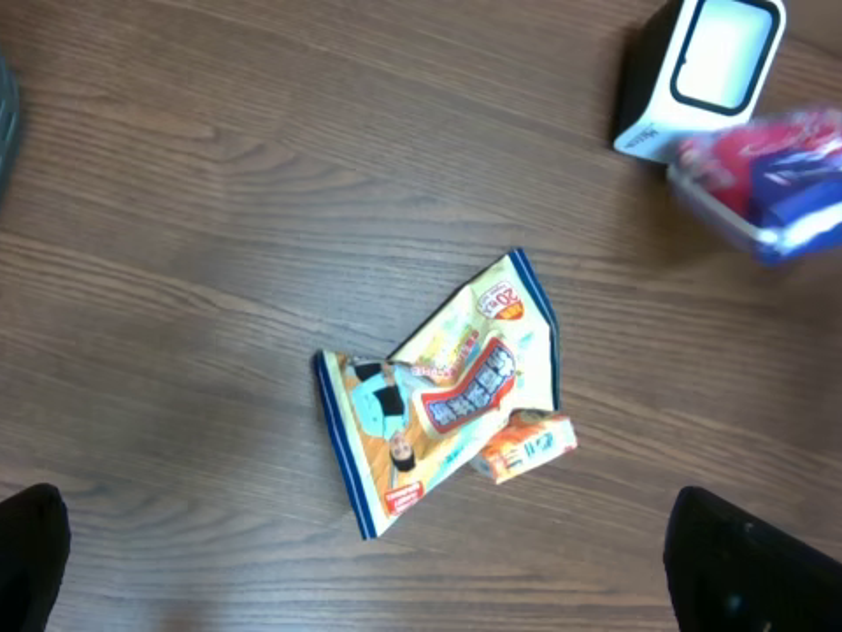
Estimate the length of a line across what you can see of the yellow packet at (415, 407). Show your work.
Real size ≈ 19.8 cm
Edge pixels: (335, 451), (557, 333)
Apparent size = √((557 − 335)² + (451 − 333)²) = 251 px
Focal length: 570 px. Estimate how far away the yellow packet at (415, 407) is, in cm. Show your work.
Depth = focal length × real size / apparent size = 570 × 19.8 / 251 = 45.0 cm
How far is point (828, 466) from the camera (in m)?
0.531
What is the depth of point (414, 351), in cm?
45.6
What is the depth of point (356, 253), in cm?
46.3
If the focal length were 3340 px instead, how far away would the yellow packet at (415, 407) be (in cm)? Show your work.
Depth = focal length × real size / apparent size = 3340 × 19.8 / 251 = 263.5 cm
